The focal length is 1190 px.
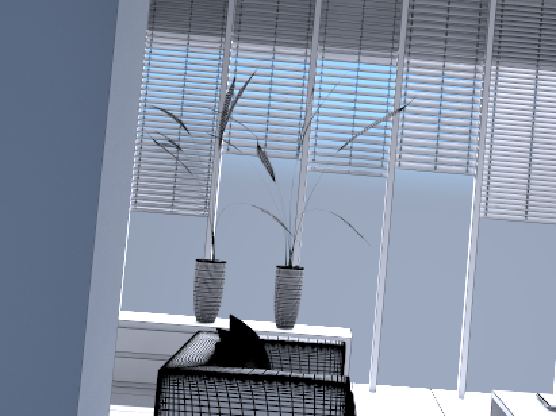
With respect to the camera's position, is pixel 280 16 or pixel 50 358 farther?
pixel 280 16

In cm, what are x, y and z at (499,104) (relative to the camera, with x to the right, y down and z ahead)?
(168, -78, 891)

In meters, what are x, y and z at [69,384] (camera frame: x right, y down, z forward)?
(-0.45, 0.38, 2.68)

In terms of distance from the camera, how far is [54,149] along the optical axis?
2680mm

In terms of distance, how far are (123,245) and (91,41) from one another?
0.46 metres

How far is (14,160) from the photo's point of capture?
2.68m

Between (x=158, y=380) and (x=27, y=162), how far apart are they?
119 inches

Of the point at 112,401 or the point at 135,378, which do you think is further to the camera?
the point at 135,378

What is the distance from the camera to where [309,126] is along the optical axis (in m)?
8.84

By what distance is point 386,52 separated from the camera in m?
9.14

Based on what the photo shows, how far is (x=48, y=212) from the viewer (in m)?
2.68

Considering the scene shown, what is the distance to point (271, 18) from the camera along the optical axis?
29.5 feet

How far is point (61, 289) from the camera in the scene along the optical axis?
2.68 m

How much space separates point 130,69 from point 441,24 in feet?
22.0

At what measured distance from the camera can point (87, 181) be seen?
8.78ft

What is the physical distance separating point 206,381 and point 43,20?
3131 mm

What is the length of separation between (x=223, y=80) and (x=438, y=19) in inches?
66.3

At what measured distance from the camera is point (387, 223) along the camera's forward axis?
8821 millimetres

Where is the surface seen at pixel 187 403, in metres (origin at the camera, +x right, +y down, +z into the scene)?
(-0.40, 0.88, 5.57)

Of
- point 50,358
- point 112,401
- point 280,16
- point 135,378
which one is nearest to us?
point 50,358

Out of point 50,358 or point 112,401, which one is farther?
point 112,401

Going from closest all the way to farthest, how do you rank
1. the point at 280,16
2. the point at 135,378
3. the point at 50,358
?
the point at 50,358, the point at 135,378, the point at 280,16

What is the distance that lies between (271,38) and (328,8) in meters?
0.49
